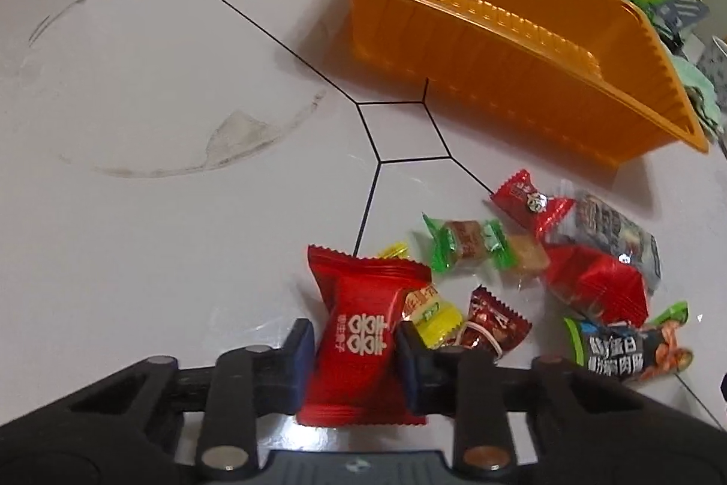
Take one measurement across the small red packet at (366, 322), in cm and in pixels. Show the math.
Actual size ≈ 5.7 cm
Endpoints: (360, 424), (371, 258)
Size in pixels = √((371 − 360)² + (424 − 258)²) = 166 px
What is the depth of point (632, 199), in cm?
28.2
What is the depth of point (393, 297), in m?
0.150
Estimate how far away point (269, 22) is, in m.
0.286
